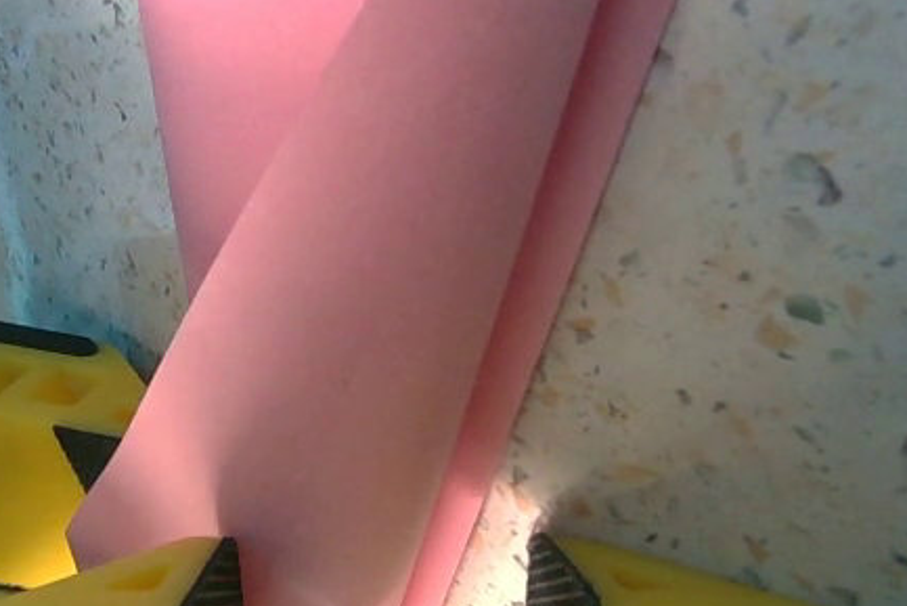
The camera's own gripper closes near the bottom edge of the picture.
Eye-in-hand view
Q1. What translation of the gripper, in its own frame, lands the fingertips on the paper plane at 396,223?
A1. Right 1mm, up 41mm and forward 6mm.

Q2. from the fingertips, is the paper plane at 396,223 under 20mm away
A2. No.

